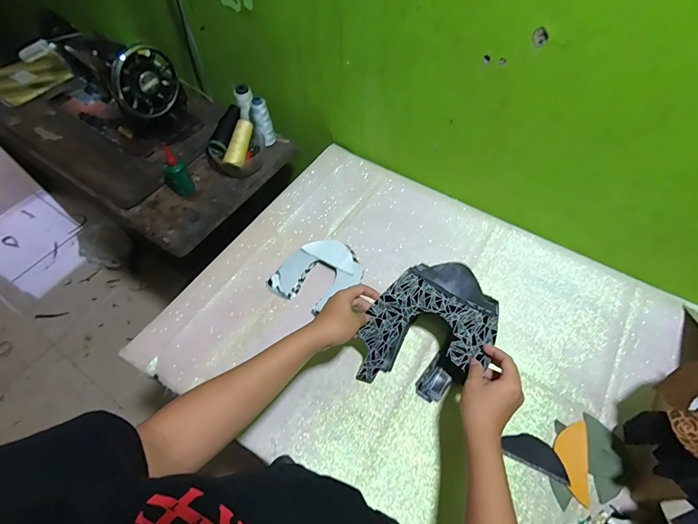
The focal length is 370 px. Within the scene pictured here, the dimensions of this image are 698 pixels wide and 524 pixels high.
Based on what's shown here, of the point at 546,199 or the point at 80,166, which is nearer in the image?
the point at 546,199

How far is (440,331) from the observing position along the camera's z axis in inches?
24.75

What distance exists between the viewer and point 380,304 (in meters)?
0.56

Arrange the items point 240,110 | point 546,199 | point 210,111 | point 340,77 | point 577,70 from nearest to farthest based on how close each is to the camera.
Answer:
point 577,70, point 546,199, point 340,77, point 240,110, point 210,111

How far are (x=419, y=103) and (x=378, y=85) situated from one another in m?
0.09

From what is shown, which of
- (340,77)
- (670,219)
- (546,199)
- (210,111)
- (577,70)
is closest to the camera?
(577,70)

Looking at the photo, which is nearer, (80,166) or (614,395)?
(614,395)

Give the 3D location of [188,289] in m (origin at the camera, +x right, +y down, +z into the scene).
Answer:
(-0.293, 0.050, 0.673)

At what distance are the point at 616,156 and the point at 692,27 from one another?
6.75 inches

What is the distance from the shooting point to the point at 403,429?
21.70 inches

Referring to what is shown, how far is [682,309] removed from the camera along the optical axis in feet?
2.07

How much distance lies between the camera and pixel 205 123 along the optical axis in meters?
0.91

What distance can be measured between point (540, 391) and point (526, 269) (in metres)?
0.22

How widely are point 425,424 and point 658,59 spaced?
55.5 cm

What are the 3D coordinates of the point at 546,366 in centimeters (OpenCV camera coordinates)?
(31.9, 16.9, 59.7)

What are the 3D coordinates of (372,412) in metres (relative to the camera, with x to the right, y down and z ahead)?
(0.036, 0.230, 0.564)

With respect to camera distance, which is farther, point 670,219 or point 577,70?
point 670,219

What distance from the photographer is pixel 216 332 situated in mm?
634

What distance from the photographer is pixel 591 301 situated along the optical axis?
0.65 metres

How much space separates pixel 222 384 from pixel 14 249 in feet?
6.24

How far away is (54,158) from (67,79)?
29.5 centimetres

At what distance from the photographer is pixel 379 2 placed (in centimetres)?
58.9

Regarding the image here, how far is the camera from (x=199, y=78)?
100.3 cm
